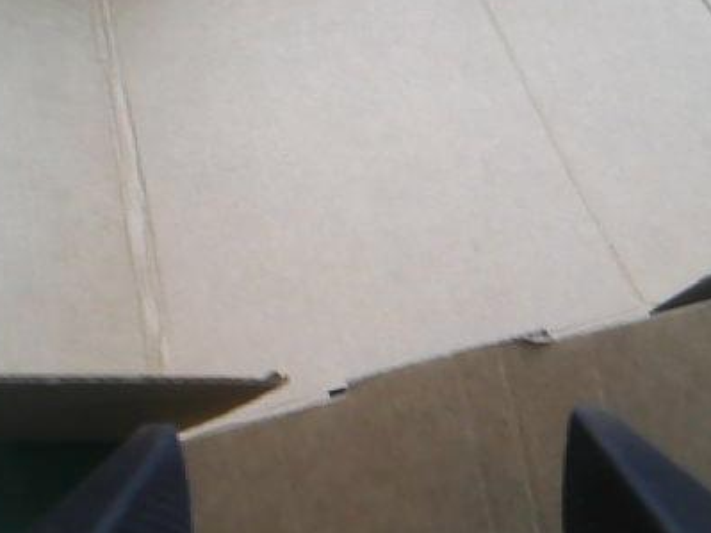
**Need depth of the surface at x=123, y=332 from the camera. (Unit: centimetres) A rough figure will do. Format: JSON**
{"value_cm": 32}

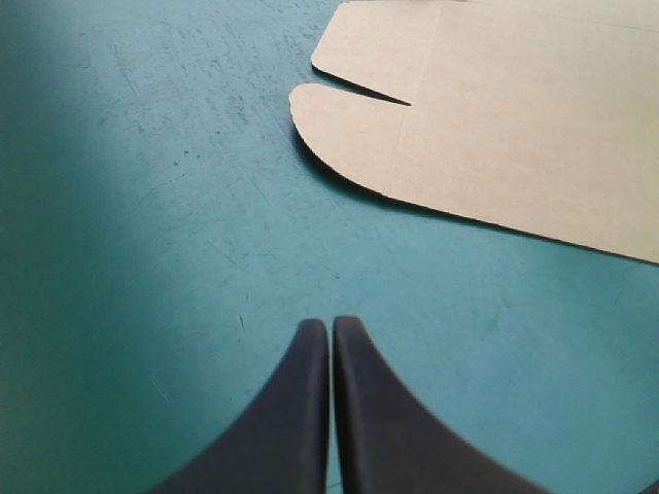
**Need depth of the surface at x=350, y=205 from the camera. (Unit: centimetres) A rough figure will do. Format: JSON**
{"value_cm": 35}

